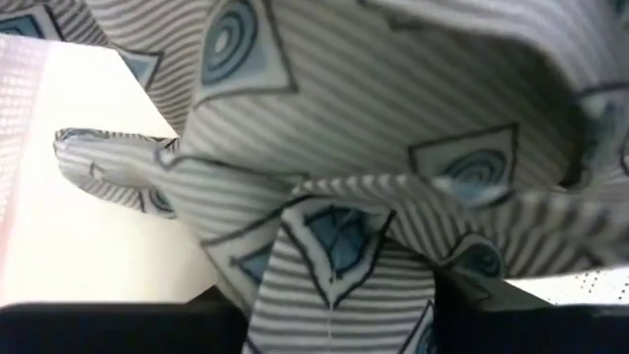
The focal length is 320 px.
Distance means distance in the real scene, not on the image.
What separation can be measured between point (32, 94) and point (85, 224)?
5.6cm

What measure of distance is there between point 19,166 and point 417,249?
158 mm

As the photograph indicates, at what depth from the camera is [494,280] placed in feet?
0.214

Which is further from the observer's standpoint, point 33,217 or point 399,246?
point 33,217

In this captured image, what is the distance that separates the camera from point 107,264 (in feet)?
0.474

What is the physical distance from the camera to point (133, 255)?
14.7 centimetres

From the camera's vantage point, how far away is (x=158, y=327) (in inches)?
1.37

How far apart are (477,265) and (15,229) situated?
0.574 feet

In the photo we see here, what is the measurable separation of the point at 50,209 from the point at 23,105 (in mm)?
44

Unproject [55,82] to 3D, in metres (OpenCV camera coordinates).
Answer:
(-0.105, -0.039, 0.127)

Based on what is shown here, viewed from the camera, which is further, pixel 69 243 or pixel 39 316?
pixel 69 243

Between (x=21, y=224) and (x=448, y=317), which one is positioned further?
(x=21, y=224)

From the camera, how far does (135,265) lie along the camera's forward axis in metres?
0.148

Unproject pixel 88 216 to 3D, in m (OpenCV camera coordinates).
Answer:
(-0.101, 0.016, 0.139)

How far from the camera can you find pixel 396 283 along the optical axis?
63mm

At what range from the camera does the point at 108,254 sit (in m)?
0.144

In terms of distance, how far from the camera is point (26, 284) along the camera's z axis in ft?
0.453
